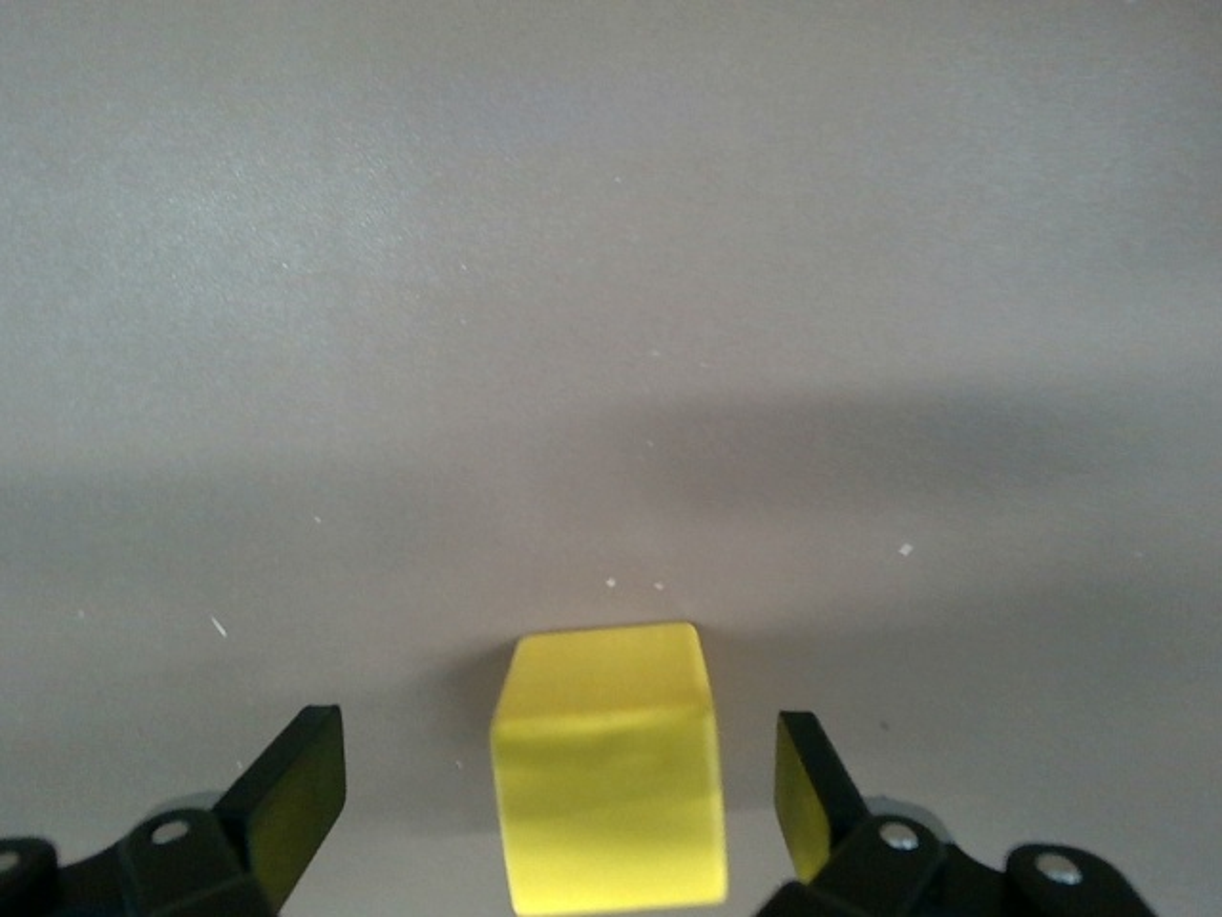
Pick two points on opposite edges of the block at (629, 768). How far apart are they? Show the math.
True size ≈ 5.0 cm
Opposite edges: (492, 779), (721, 761)
Size in the image = √((721 − 492)² + (779 − 761)²) = 230 px
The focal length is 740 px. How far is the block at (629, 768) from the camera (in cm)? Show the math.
Distance = focal length × true size ÷ size in the image = 740 × 5.0 ÷ 230 = 16.1 cm
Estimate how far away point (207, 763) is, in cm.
21.5
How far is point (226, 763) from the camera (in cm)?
21.5
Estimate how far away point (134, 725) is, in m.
0.213
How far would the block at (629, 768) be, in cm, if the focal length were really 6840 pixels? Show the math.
Distance = focal length × true size ÷ size in the image = 6840 × 5.0 ÷ 230 = 148.7 cm
